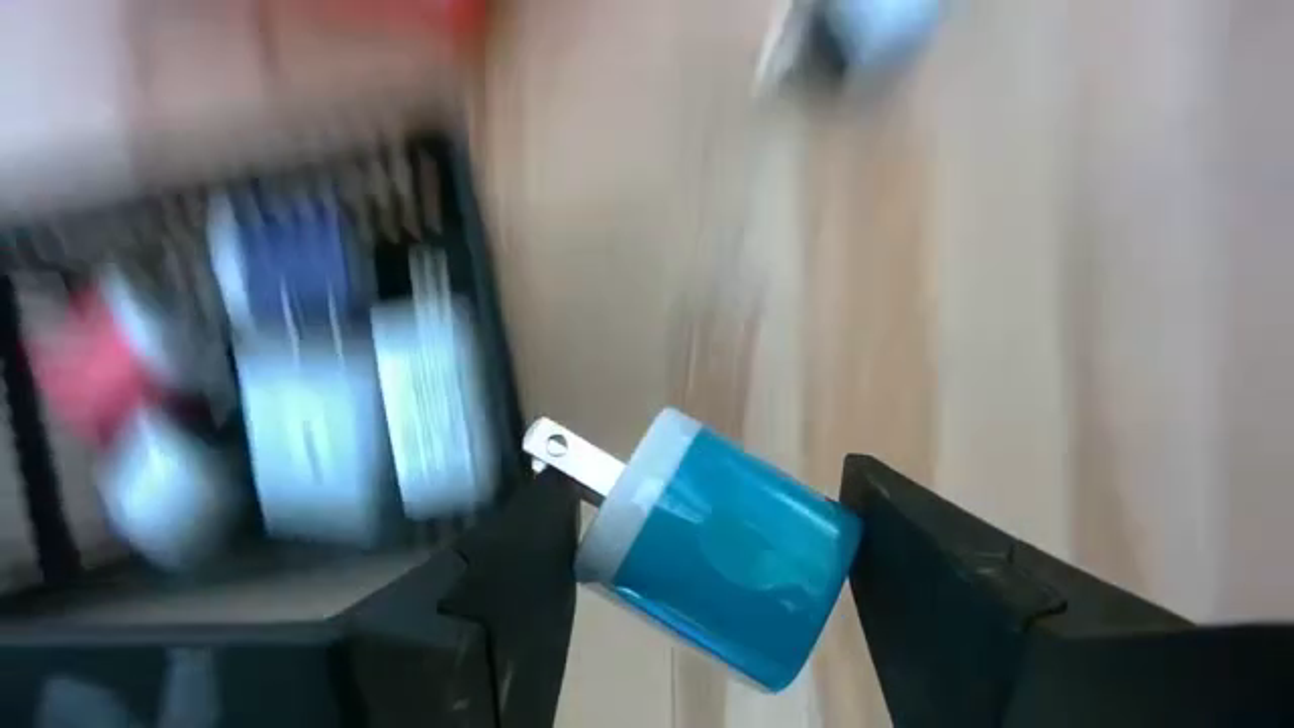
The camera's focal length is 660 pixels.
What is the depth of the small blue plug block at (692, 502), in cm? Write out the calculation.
True size ≈ 2.6 cm
Edges: (631, 607), (728, 441)
Size in the image = sqrt((728 - 631)^2 + (607 - 441)^2) = 192 px
Depth = focal length * true size / size in the image = 660 * 2.6 / 192 = 8.9 cm
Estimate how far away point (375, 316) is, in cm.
17.7
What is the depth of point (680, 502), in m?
0.086
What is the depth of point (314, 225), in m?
0.176
